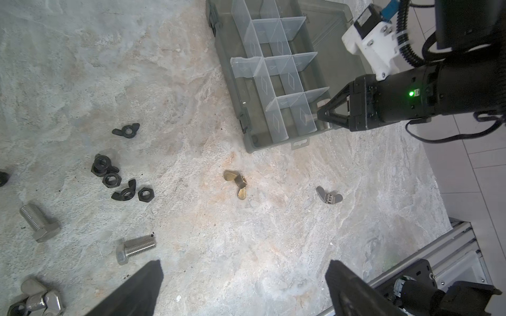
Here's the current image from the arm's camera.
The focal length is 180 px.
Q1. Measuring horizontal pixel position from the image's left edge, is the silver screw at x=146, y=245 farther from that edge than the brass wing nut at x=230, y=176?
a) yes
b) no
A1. b

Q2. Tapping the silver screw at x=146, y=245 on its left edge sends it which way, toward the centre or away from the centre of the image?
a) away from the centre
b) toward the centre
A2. b

